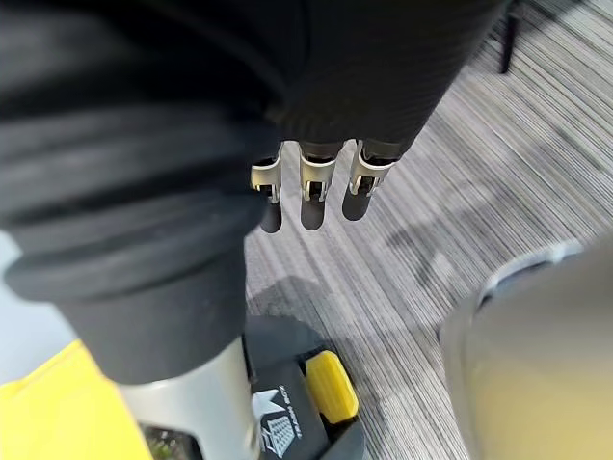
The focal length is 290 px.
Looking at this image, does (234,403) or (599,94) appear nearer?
(234,403)

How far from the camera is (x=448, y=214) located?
54.7cm

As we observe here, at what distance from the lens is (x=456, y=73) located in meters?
0.07

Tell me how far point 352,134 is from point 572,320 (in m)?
0.10

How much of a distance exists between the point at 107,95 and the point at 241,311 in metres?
0.05

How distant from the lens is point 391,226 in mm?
585

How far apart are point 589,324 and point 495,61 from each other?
64.9cm

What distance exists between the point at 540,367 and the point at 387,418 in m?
0.51

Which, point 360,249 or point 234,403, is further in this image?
point 360,249

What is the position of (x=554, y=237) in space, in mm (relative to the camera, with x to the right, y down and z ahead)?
(395, 13, 472)

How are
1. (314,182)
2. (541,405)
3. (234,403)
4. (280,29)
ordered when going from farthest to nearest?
1. (314,182)
2. (541,405)
3. (234,403)
4. (280,29)

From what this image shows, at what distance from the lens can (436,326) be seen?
0.51 metres

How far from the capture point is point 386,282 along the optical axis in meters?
0.56

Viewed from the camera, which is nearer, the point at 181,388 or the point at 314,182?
the point at 181,388

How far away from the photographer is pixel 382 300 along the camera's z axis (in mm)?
561

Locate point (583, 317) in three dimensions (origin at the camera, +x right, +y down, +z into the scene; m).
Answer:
(0.097, 0.031, 0.102)

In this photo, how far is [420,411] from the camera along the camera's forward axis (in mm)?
494

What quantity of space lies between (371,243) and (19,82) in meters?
0.58

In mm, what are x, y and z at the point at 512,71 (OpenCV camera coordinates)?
(383, -294, 560)

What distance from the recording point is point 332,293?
60.6 centimetres

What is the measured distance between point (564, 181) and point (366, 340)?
427 mm

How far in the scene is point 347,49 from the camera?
0.166ft

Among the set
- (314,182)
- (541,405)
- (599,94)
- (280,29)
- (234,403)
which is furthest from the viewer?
(599,94)
